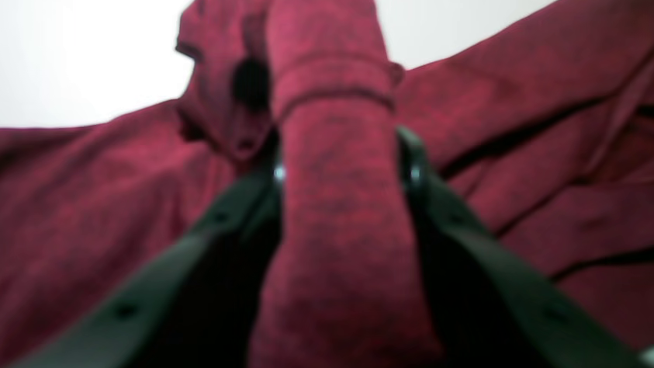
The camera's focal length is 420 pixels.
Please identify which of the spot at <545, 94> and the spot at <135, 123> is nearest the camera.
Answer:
The spot at <135, 123>
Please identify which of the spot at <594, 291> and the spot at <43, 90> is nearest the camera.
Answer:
The spot at <43, 90>
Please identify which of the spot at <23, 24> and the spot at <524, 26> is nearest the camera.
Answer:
The spot at <23, 24>
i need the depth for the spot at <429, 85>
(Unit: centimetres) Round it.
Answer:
19 cm
